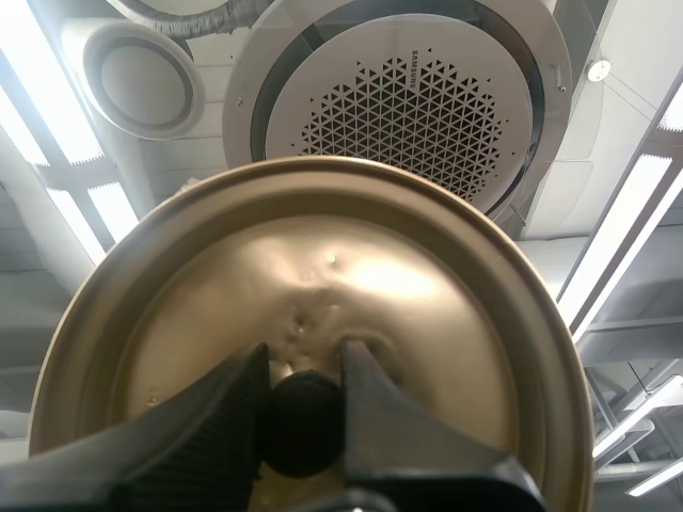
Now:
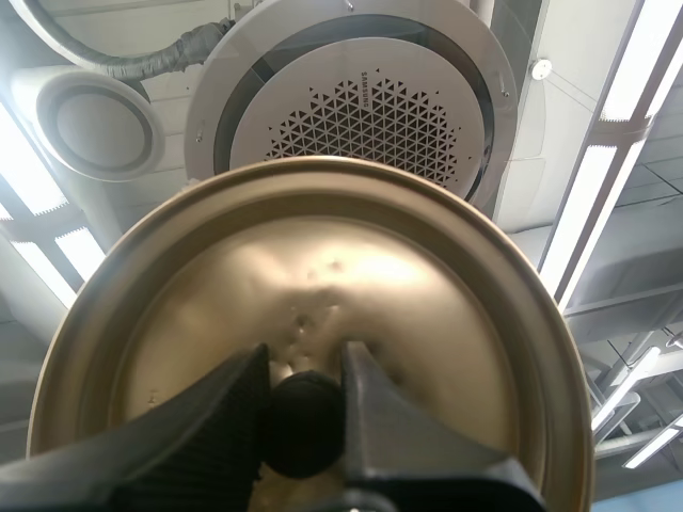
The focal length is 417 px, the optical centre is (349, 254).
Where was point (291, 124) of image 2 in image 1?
[334, 98]
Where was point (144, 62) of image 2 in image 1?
[193, 20]
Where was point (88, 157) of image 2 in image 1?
[127, 111]
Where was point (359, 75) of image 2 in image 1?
[409, 53]
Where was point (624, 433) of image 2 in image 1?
[632, 460]
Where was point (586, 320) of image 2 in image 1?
[609, 338]
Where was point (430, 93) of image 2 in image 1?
[481, 80]
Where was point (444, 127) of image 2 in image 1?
[491, 118]
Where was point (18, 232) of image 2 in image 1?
[53, 179]
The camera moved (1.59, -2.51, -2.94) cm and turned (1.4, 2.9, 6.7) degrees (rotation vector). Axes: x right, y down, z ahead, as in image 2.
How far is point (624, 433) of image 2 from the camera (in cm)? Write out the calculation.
Match in image 1: (632, 460)
Lens distortion: small
Corrected for the turn = (632, 460) rotated by (-1.4, -2.9, -6.7) degrees = (627, 433)
Shift in x = 627 - 624 = 3 px, too small to triangulate
Estimated depth ≈ 508.1 cm
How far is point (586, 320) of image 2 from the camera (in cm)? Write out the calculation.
Match in image 1: (609, 338)
Lens distortion: small
Corrected for the turn = (609, 338) rotated by (-1.4, -2.9, -6.7) degrees = (590, 317)
Shift in x = 590 - 586 = 4 px, too small to triangulate
Estimated depth ≈ 258.7 cm
